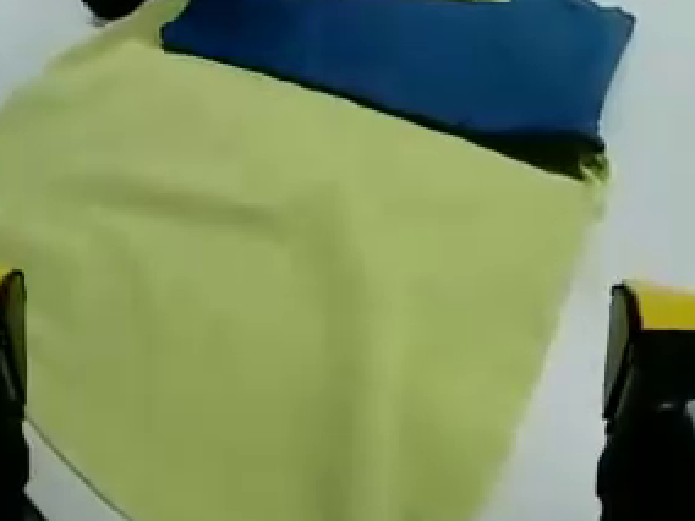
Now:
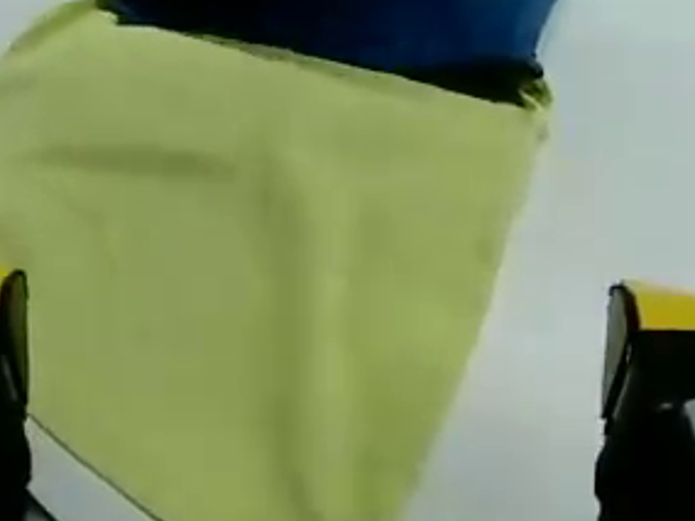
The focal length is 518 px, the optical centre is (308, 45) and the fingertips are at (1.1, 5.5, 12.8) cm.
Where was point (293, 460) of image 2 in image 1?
out of view
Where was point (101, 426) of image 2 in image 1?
[138, 475]
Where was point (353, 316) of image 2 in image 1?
[404, 383]
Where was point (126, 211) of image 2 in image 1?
[168, 251]
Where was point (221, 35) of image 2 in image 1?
[272, 74]
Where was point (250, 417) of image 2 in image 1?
[294, 480]
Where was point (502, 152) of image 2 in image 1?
[559, 226]
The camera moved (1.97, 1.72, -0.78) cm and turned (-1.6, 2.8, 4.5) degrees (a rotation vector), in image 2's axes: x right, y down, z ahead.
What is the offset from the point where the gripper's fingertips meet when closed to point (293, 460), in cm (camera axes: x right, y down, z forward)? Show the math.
Same point in image 1: out of view, so can't triangulate
Depth ~ 12.9 cm
Right of the camera ~ -0.5 cm
Down from the camera ~ 13.6 cm
Offset = (right, down, depth) - fingertips = (-0.5, 13.6, 12.9) - (1.1, 5.5, 12.8) = (-1.6, 8.1, 0.1) cm
Would the fingertips close on that exact spot? no
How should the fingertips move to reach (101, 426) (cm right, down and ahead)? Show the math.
Same point in image 1: (138, 475)
Lens distortion: too large to triangulate
Depth ~ 14.2 cm
Right of the camera ~ -7.7 cm
Down from the camera ~ 14.2 cm
Offset = (right, down, depth) - fingertips = (-7.7, 14.2, 14.2) - (1.1, 5.5, 12.8) = (-8.8, 8.7, 1.4) cm
Would the fingertips close on that exact spot? no
